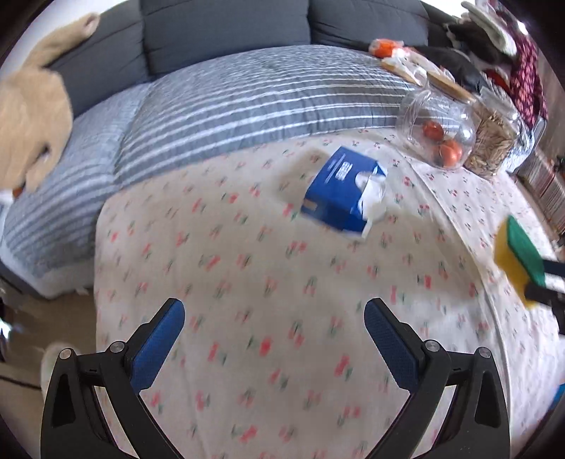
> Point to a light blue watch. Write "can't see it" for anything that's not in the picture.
can't see it
> Point to the blue tissue box. Write "can't see it" for anything that's not in the picture.
(340, 189)
